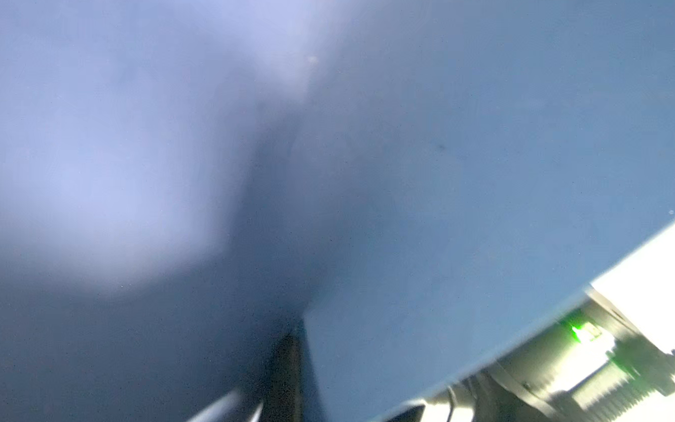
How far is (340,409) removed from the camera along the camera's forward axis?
0.247 feet

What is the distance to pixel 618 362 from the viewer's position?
18.6 cm

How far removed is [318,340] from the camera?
9.7 centimetres

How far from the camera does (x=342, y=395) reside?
8.0cm

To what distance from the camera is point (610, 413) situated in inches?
7.29

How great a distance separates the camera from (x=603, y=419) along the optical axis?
0.19m

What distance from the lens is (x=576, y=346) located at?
190 millimetres
